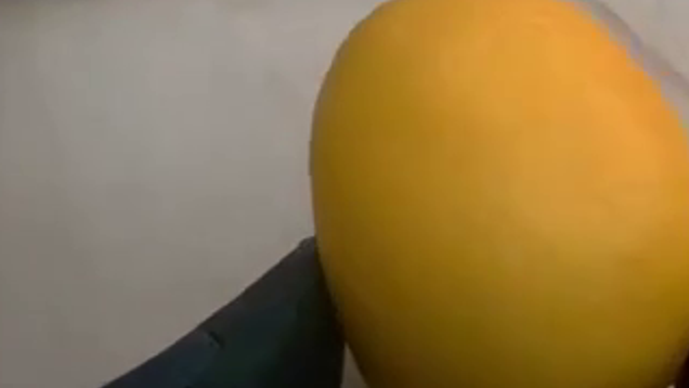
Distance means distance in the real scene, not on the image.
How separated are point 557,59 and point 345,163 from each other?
0.029 m

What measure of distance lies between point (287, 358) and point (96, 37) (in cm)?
14.6

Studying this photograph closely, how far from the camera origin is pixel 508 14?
9.0 centimetres

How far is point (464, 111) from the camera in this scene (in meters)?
0.080

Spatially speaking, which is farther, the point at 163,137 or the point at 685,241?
the point at 163,137

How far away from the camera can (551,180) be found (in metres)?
0.074

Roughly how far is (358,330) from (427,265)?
0.044 ft

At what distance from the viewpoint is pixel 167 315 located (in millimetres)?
136

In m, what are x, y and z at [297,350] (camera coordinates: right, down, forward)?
(-0.004, 0.015, 0.073)

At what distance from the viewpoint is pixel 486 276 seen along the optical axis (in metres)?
0.073

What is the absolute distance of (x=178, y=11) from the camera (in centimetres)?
19.9

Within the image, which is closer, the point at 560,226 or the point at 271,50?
the point at 560,226

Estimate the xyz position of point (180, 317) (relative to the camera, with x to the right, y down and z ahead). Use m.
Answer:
(-0.029, 0.022, 0.135)

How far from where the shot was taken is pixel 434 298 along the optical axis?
7.5 cm

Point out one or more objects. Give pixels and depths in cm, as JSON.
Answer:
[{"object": "orange fruit", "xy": [514, 213], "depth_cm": 7.3}]

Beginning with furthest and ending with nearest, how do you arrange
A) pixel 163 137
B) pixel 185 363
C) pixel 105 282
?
pixel 163 137
pixel 105 282
pixel 185 363

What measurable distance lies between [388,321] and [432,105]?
2.5cm

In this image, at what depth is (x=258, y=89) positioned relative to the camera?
0.174 metres
